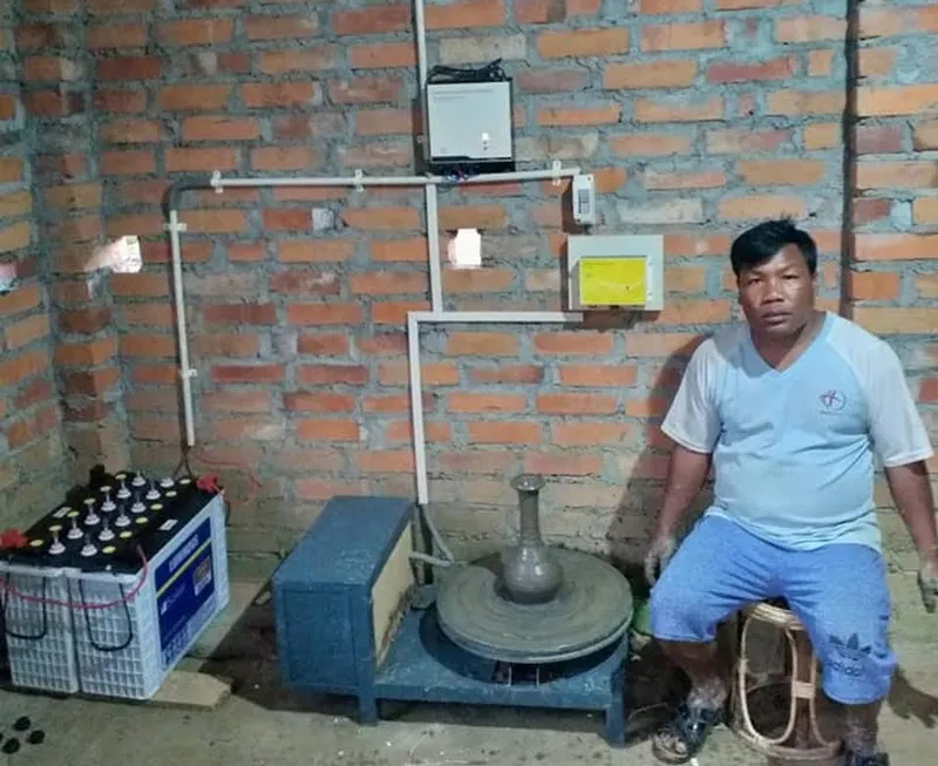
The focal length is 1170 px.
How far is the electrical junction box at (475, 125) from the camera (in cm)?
270.5
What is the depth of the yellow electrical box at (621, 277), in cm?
271.5
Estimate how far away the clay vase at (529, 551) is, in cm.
258.8
